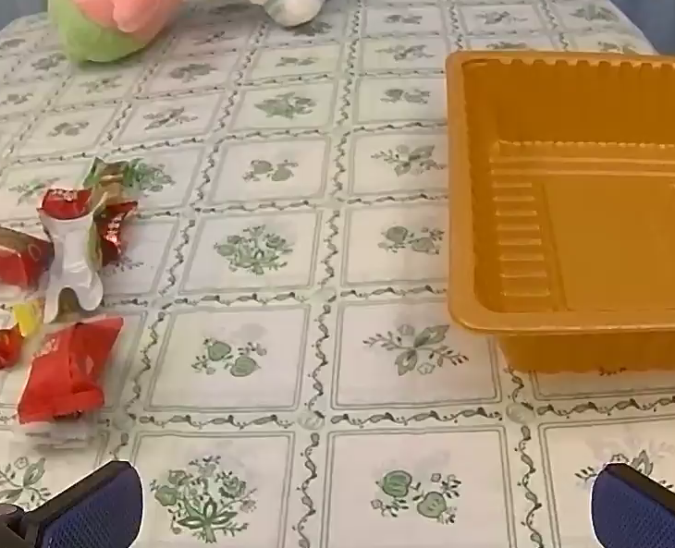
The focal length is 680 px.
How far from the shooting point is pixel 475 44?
60.9 cm

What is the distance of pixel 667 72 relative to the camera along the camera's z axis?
443mm

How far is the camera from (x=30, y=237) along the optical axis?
437 millimetres

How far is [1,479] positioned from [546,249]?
1.095 ft

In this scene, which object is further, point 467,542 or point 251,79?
point 251,79

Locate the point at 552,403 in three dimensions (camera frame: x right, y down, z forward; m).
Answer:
(0.104, 0.062, 0.320)

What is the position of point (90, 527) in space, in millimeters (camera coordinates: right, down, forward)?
(-41, 41, 103)

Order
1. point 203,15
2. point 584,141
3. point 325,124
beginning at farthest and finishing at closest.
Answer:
point 203,15 > point 325,124 > point 584,141

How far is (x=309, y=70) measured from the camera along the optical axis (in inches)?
23.50

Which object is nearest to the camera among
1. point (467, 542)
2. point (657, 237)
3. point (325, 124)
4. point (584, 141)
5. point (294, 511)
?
point (467, 542)

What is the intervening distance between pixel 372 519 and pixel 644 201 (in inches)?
10.97

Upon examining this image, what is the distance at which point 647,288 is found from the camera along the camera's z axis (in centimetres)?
37.0

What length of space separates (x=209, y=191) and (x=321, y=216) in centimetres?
9.0

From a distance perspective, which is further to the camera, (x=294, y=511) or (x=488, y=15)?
(x=488, y=15)

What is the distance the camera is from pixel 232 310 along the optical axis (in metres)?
0.393

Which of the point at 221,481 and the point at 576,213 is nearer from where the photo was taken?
the point at 221,481

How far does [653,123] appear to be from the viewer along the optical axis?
1.514 feet

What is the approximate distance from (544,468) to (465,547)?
53 millimetres

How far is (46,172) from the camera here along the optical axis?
533 millimetres

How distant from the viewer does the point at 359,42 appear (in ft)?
2.081

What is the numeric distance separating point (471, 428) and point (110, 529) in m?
0.233

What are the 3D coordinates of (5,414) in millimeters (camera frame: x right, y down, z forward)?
(-188, 77, 354)

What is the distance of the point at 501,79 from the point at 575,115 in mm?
60
